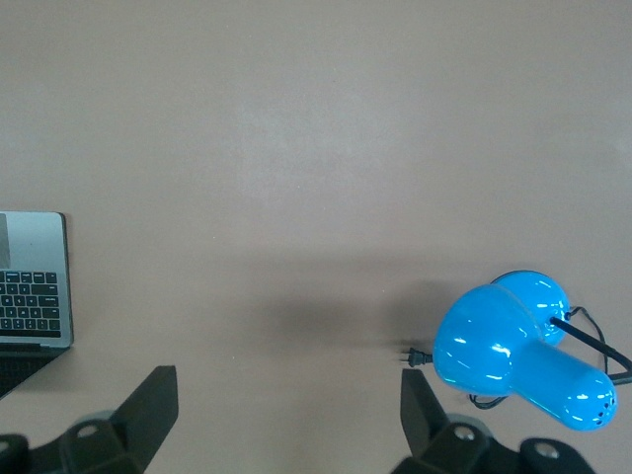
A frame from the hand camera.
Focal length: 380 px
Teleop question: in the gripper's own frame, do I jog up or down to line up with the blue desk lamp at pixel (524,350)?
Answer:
Down.
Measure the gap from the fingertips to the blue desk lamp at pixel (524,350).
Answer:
Roughly 10.1 in.
